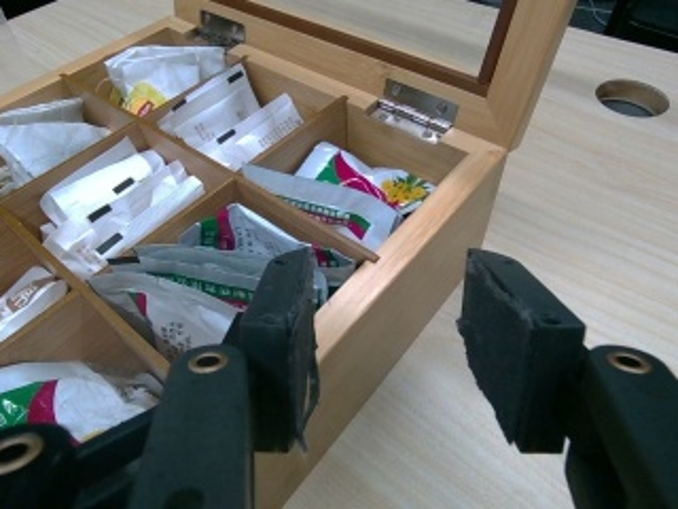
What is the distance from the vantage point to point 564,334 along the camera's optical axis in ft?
0.223

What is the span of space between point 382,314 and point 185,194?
9.3 centimetres

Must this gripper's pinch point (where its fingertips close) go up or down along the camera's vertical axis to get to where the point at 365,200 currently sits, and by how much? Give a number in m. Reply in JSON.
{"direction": "up", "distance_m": 0.027}

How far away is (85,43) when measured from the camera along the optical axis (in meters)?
0.431

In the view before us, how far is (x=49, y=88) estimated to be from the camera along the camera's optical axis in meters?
0.244

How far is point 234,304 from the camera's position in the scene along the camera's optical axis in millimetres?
149

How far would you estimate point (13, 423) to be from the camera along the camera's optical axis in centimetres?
13.5

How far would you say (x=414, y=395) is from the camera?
0.667 ft

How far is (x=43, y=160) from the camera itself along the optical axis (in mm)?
205

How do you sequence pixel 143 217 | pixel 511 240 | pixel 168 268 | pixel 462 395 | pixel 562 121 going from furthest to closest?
pixel 562 121, pixel 511 240, pixel 462 395, pixel 143 217, pixel 168 268

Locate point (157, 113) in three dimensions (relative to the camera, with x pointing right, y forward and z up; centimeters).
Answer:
(-8.7, 22.2, 6.8)

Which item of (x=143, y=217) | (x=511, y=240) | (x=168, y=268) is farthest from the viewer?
(x=511, y=240)

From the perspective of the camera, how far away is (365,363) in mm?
175

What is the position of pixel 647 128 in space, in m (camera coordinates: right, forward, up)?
(0.212, 0.310, 0.087)

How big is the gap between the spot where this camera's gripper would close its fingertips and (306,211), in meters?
0.078

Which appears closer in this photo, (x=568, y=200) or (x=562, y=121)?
(x=568, y=200)

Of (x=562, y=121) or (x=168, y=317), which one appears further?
(x=562, y=121)

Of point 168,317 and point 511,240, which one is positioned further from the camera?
point 511,240

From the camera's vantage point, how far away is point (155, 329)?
157 millimetres

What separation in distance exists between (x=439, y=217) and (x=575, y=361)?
102 mm

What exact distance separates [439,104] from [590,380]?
0.161 meters

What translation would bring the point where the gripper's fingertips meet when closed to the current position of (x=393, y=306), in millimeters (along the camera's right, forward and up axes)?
(9, 56, -13)

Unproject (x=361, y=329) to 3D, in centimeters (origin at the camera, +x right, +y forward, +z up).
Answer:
(0.7, 15.1, -2.5)

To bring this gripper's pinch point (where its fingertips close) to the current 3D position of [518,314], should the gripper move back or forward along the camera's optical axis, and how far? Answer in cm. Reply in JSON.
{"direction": "back", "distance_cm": 4.0}

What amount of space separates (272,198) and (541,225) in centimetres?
16.4

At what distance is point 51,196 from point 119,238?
56 millimetres

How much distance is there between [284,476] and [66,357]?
0.087 meters
